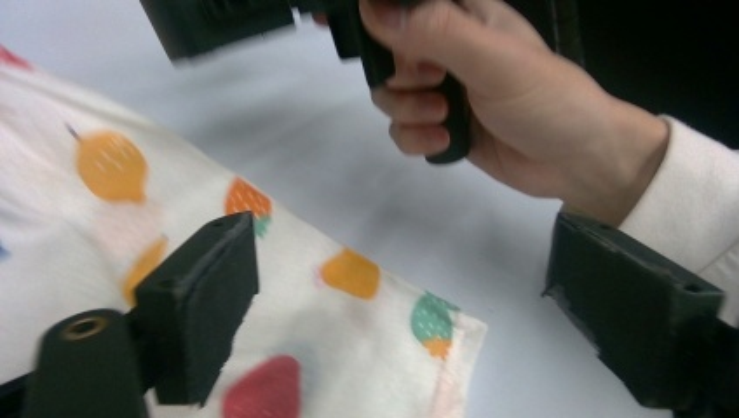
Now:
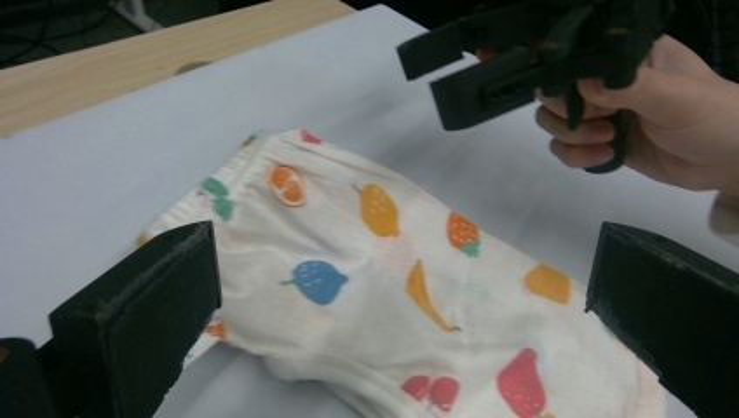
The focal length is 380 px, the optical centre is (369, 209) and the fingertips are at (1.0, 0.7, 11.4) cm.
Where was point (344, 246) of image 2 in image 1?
[29, 209]
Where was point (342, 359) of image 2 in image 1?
out of view
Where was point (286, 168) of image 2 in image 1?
out of view
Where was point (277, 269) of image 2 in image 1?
out of view
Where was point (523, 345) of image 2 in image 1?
[280, 352]
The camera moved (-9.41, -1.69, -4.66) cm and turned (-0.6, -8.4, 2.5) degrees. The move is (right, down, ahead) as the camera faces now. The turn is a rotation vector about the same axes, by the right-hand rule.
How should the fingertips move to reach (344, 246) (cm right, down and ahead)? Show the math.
Match in image 1: (29, 209)
Lens distortion: small
Corrected for the turn = (29, 209) rotated by (0.6, 8.4, -2.5) degrees = (118, 217)
Disparity in x = 118 - 344 = -226 px
Pixels from centre = 118 - 369 = -251 px
Depth = (focal length × move right - pixels from centre × move ahead) / disparity = (380 × (-9.41) - (-251) × (-4.66)) / (-226) = (-3575.8 - 1169.66) / (-226) = -4745.46 / (-226) = 21.0 cm
Right of the camera = (x - centre x) × depth / focal length = (344 - 369) × 21.0 / 380 = -1.4 cm
Down from the camera = (y - centre y) × depth / focal length = (246 - 209) × 21.0 / 380 = 2.0 cm
Offset = (right, down, depth) - fingertips = (-1.4, 2.0, 21.0) - (1.0, 0.7, 11.4) = (-2.4, 1.3, 9.6) cm
Would the fingertips close on that exact spot? no
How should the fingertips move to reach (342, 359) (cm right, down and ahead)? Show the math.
Match in image 1: out of view, so can't triangulate
Depth ≈ 17.3 cm
Right of the camera = (x - centre x) × depth / focal length = (342 - 369) × 17.3 / 380 = -1.2 cm
Down from the camera = (y - centre y) × depth / focal length = (359 - 209) × 17.3 / 380 = 6.8 cm
Offset = (right, down, depth) - fingertips = (-1.2, 6.8, 17.3) - (1.0, 0.7, 11.4) = (-2.2, 6.1, 5.9) cm
Would the fingertips close on that exact spot? no
